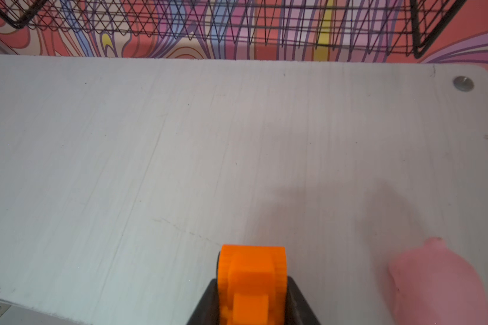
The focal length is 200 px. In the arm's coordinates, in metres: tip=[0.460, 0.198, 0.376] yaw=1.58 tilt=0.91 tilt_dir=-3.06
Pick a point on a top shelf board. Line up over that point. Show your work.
Top shelf board: pixel (160, 137)
Spot straight below the gripper: (250, 288)
Gap right in the image ~ -0.075 m
Gap up in the image ~ 0.099 m
Image right, in the arm's axes = (cos(yaw), sin(yaw)) = (cos(1.58), sin(1.58)) = (-0.009, 1.000)
Image up, in the arm's axes = (-sin(yaw), cos(yaw)) = (-1.000, -0.009)
Move = gap right * image right + gap up * image up = -0.075 * (-0.009, 1.000) + 0.099 * (-1.000, -0.009) = (-0.098, -0.076) m
Target = tip + move = (0.460, 0.198) + (-0.098, -0.076) = (0.362, 0.122) m
Length of the move = sqrt((-0.098)**2 + (-0.076)**2) = 0.124 m
Lined up before moving (within 0.02 m)? 0.124 >= 0.02, so no
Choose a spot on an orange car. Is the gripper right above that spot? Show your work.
Orange car: pixel (252, 262)
Spot straight below the gripper: (250, 288)
Gap right in the image ~ 0.002 m
Gap up in the image ~ 0.010 m
Image right, in the arm's axes = (cos(yaw), sin(yaw)) = (cos(1.58), sin(1.58)) = (-0.009, 1.000)
Image up, in the arm's axes = (-sin(yaw), cos(yaw)) = (-1.000, -0.009)
Move = gap right * image right + gap up * image up = 0.002 * (-0.009, 1.000) + 0.010 * (-1.000, -0.009) = (-0.010, 0.002) m
Target = tip + move = (0.460, 0.198) + (-0.010, 0.002) = (0.450, 0.200) m
Length of the move = sqrt((-0.010)**2 + 0.002**2) = 0.010 m
Lined up (within 0.02 m)? 0.010 < 0.02, so yes
